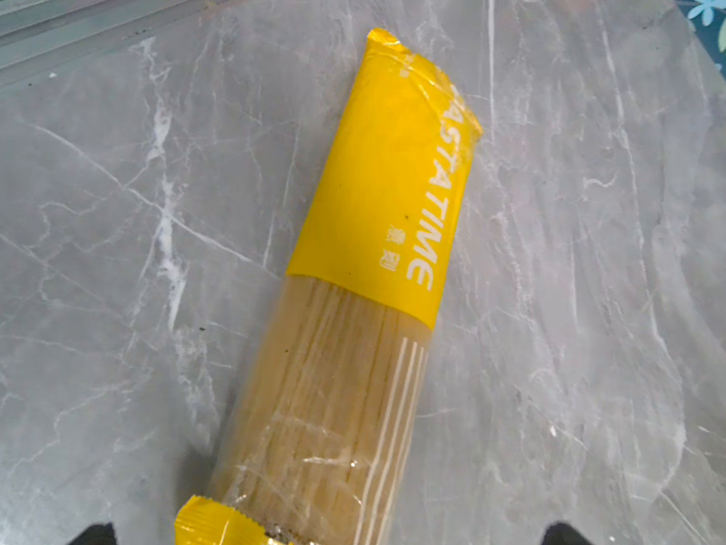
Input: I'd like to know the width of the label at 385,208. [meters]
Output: 0.075
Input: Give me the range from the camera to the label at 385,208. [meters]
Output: 0.215
